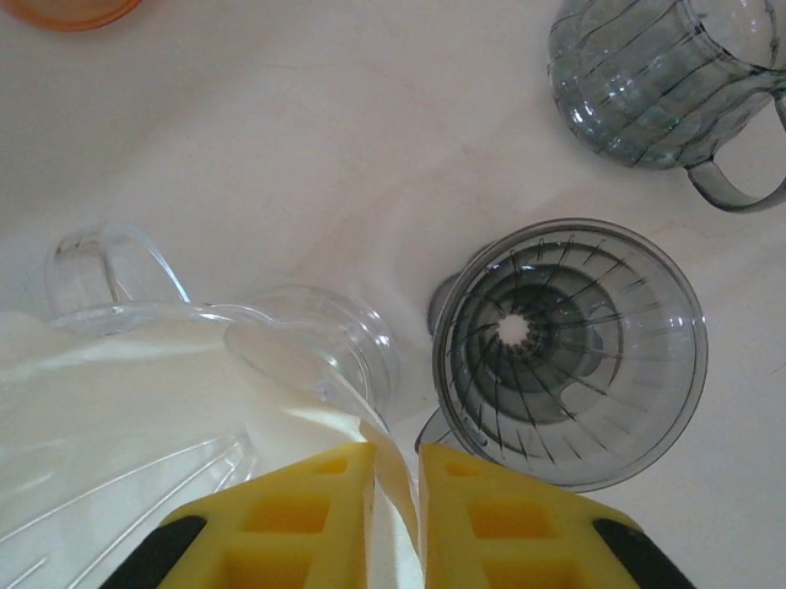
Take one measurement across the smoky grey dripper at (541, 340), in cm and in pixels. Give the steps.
Physical size ≈ 13.0 cm
Opposite edges: (430, 306), (702, 391)
Size in the image = √((702 − 430)² + (391 − 306)²) = 285 px
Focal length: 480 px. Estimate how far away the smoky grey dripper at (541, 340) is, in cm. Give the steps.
Depth = focal length × physical size ÷ size in the image = 480 × 13.0 ÷ 285 = 21.9 cm
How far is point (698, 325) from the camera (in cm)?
18.4
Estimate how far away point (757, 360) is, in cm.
26.9
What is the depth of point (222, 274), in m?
0.260
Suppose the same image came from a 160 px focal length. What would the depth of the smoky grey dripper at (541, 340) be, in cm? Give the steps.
Depth = focal length × physical size ÷ size in the image = 160 × 13.0 ÷ 285 = 7.3 cm
